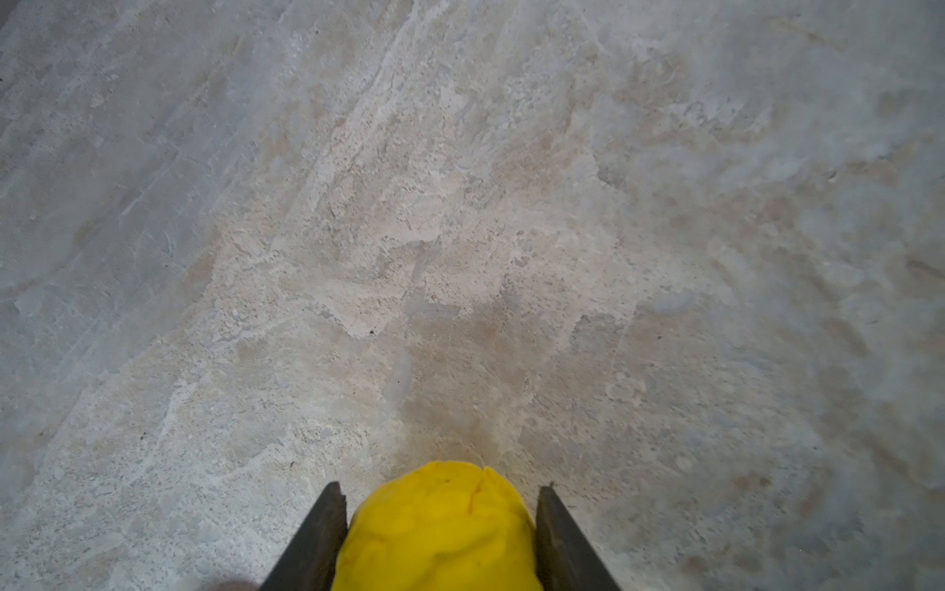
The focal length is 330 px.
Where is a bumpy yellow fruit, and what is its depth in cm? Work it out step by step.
Location: (441, 528)
Opposite edges: (351, 526), (533, 526)
Span in the image = 533 - 351 = 182 px
Physical span ~ 4.5 cm
Distance from the camera = focal length * physical span / span in the image = 330 * 4.5 / 182 = 8.2 cm
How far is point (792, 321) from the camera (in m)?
0.123
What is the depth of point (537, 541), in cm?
8.5
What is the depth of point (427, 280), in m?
0.144
